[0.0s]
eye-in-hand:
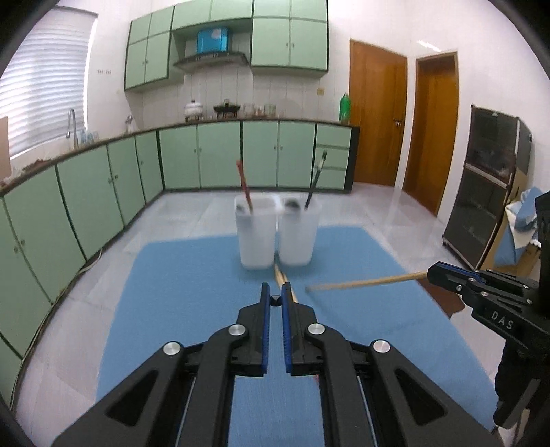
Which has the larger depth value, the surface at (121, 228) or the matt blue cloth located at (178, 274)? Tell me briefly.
The surface at (121, 228), by depth.

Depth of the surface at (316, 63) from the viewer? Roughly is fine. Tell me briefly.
1.6 metres or so.

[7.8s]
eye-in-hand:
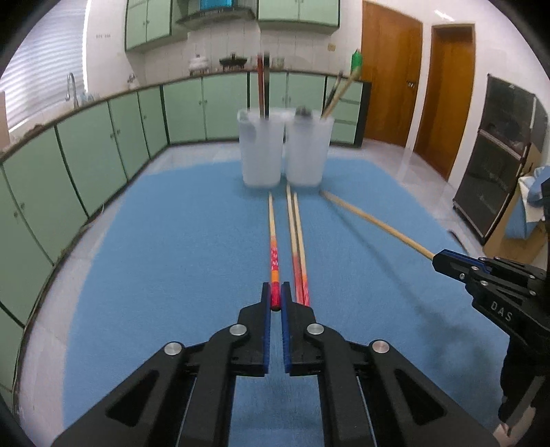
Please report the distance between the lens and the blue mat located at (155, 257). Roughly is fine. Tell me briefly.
Roughly 0.2 metres from the viewpoint.

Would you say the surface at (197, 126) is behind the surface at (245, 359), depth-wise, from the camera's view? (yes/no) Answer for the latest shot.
Yes

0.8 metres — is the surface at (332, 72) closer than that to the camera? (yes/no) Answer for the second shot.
No

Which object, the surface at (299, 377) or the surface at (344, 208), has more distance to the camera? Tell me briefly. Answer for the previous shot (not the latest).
The farther one is the surface at (344, 208).

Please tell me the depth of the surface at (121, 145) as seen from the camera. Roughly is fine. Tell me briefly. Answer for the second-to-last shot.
It's about 1.3 metres away.

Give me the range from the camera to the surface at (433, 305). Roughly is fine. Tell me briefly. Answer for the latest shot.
Depth: 0.2 metres.

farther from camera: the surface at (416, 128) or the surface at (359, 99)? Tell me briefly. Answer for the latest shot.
My answer is the surface at (416, 128).

